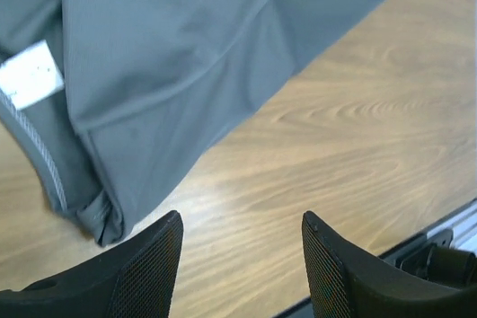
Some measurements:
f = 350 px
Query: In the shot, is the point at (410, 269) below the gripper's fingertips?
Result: yes
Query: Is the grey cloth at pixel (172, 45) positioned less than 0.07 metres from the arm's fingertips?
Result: no
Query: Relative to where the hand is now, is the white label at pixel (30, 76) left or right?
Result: left
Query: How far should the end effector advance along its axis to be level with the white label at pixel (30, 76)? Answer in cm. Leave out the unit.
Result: 8.3
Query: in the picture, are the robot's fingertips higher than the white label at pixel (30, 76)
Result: no
